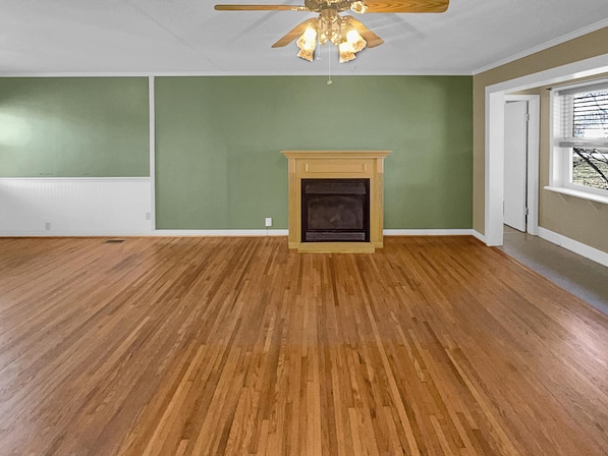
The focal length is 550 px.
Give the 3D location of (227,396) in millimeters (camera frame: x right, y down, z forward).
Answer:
(-381, 842, 2742)

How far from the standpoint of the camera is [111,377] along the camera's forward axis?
9.78ft

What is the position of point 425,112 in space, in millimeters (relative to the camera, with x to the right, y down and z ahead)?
(1624, -1549, 7297)

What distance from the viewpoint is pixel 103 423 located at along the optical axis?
97.3 inches

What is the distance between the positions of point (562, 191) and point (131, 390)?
17.7 ft

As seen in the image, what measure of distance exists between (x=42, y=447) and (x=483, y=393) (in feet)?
6.66

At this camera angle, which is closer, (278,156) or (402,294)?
(402,294)

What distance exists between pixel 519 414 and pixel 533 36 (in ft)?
11.6

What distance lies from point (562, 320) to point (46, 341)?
3499 millimetres

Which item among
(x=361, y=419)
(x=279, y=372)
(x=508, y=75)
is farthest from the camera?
(x=508, y=75)

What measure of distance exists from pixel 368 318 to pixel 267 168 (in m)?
3.83

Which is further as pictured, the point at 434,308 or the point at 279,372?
the point at 434,308

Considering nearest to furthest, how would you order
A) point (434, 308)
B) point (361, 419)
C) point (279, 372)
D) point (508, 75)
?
point (361, 419) < point (279, 372) < point (434, 308) < point (508, 75)

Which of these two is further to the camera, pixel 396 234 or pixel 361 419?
pixel 396 234

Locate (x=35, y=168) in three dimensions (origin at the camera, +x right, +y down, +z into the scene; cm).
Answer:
(-366, -81, 749)

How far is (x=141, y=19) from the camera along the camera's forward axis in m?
4.18

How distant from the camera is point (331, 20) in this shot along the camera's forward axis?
3.10 metres

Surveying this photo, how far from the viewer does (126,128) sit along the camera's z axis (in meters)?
7.40

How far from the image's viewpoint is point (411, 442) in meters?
2.28

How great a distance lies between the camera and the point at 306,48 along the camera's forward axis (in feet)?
11.6

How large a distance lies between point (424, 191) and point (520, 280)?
104 inches

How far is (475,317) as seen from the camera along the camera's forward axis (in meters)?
3.96

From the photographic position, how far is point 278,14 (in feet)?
13.3
